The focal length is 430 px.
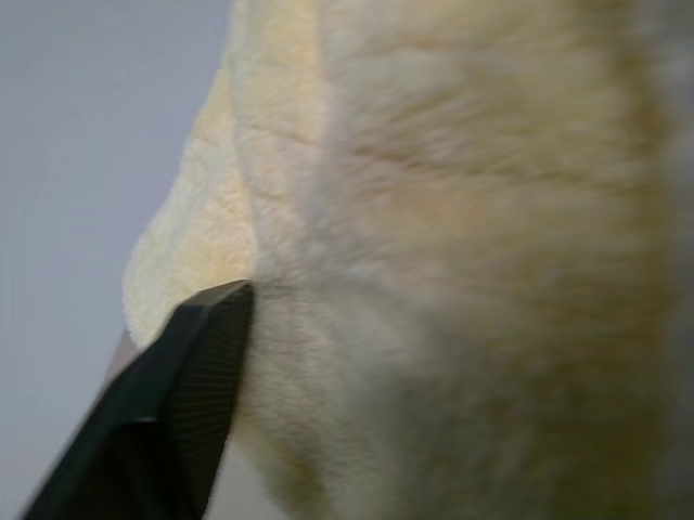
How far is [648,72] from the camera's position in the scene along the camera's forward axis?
0.283 feet

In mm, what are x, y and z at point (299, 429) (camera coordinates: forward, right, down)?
(85, -9, 34)

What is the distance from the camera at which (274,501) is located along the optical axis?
0.09 meters

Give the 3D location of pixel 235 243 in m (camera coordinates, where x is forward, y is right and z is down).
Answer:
(0.098, -0.025, -0.003)

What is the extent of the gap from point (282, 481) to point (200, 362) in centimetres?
3.3

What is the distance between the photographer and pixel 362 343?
7.9 cm

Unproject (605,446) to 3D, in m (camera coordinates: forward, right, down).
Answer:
(0.073, 0.045, 0.033)

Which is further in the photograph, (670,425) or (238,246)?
(238,246)

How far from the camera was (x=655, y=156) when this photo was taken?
8.2 centimetres

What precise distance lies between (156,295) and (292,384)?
0.176 ft

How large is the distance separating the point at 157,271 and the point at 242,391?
0.05 metres

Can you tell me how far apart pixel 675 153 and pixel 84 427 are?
0.11 m

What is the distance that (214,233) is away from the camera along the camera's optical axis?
0.10m

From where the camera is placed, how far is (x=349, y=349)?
0.08 meters

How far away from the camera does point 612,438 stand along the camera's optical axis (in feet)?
0.24

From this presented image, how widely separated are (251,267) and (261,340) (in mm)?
17

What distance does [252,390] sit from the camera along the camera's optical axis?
89 mm

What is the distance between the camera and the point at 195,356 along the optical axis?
0.07 metres
